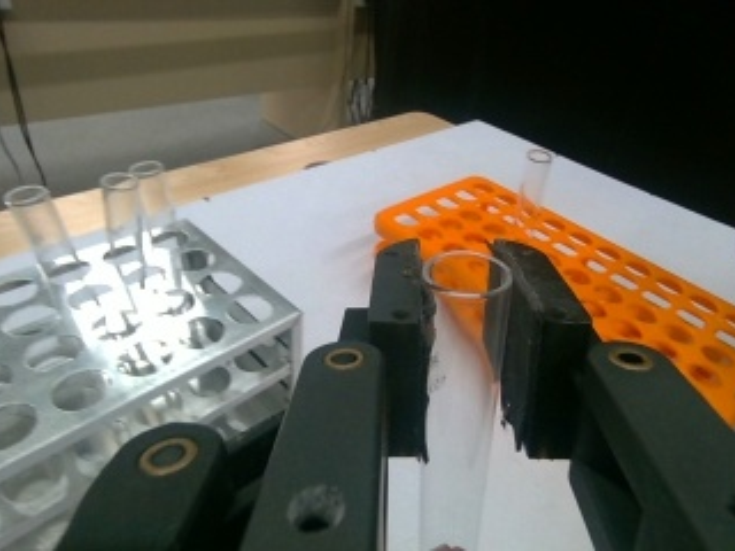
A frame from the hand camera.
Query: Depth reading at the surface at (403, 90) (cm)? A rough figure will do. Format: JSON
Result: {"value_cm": 151}
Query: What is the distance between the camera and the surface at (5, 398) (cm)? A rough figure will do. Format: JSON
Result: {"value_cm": 18}
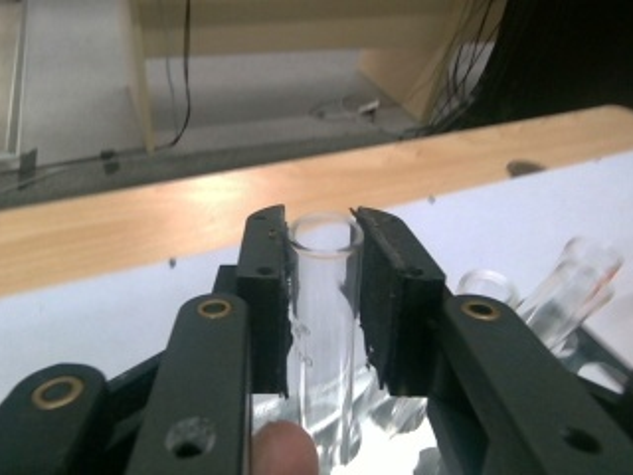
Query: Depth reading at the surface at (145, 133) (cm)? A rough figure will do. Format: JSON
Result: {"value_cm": 148}
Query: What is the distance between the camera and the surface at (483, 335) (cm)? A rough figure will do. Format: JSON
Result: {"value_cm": 7}
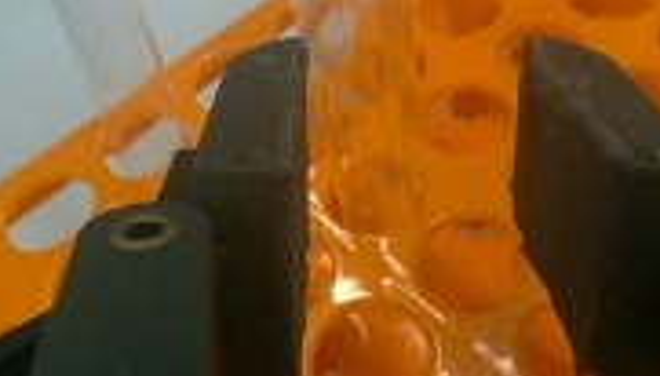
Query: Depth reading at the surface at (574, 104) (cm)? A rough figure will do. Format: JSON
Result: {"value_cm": 9}
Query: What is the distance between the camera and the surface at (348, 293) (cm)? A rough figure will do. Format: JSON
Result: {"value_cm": 13}
